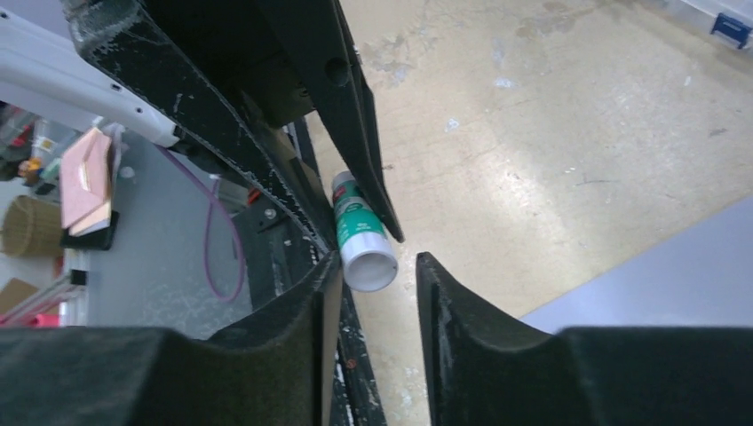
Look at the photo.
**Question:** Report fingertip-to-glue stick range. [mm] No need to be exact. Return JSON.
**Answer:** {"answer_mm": 16}

